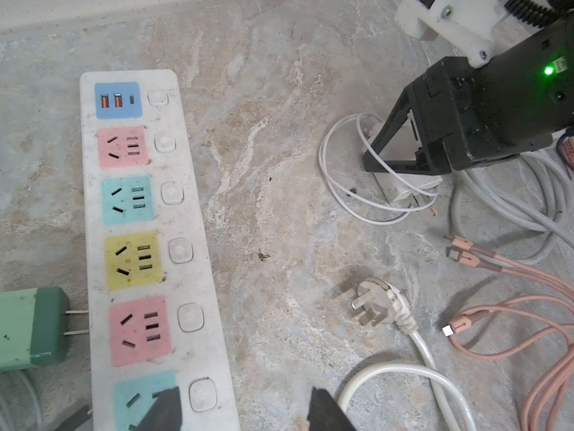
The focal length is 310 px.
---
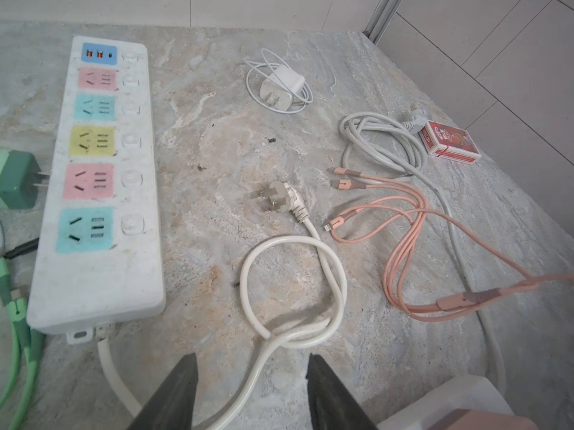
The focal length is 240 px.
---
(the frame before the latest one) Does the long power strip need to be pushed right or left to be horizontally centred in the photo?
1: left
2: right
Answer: 2
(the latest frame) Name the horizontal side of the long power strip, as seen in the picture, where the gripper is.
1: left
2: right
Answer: 2
